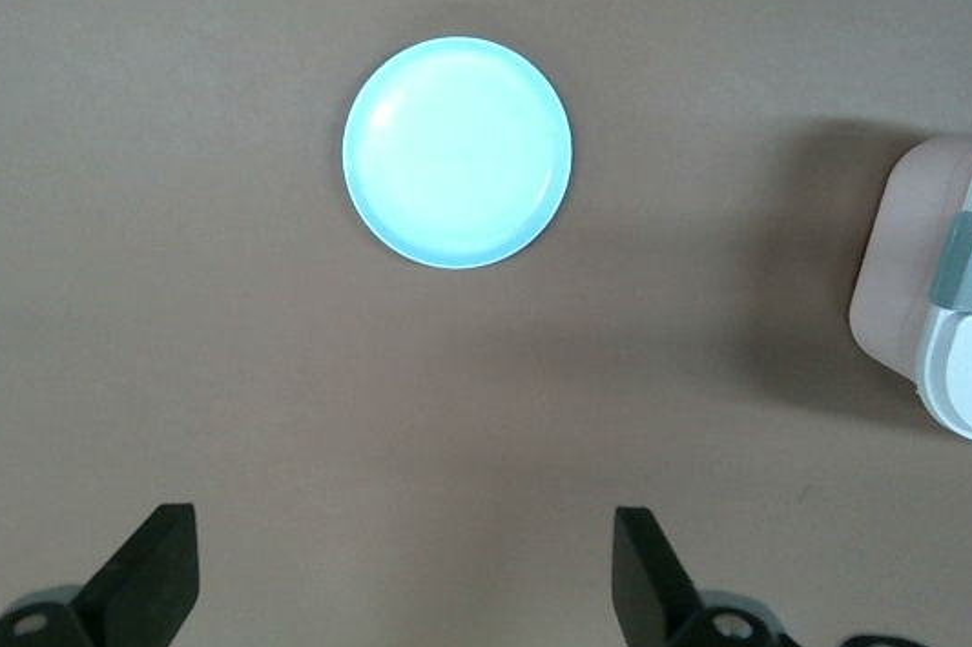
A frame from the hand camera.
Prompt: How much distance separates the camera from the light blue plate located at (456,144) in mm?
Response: 586

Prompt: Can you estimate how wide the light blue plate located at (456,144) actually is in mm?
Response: 186

